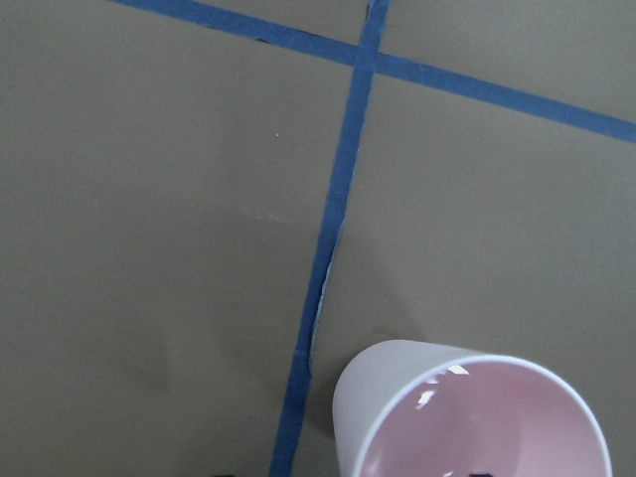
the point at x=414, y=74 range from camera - 21.6 cm
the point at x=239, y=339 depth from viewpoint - 20.0 cm
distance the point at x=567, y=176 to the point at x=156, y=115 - 19.4 cm
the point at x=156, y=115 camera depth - 19.8 cm
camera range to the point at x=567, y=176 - 22.4 cm
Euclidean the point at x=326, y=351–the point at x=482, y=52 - 15.9 cm
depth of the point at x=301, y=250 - 20.5 cm
